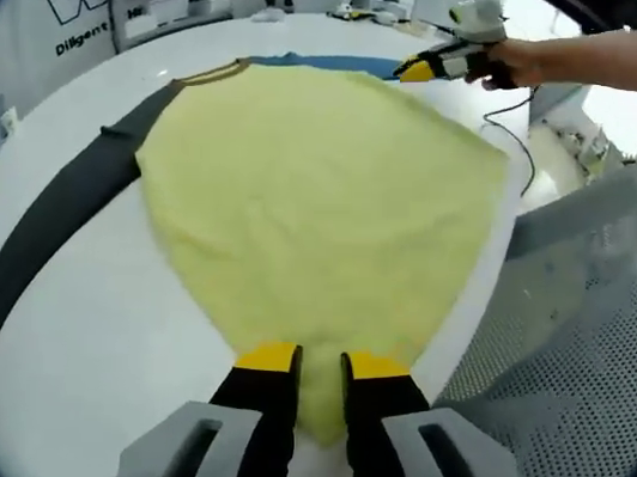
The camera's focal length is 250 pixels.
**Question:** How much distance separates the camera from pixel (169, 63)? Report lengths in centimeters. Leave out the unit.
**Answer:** 36.3

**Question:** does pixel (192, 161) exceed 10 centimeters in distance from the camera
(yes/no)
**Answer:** yes

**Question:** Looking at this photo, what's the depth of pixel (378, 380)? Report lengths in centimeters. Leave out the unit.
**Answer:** 8.2

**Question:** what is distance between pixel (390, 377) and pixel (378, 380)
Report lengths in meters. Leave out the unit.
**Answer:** 0.005

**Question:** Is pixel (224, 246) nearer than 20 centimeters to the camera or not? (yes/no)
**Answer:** yes

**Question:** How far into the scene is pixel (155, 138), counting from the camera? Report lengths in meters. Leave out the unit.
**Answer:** 0.208

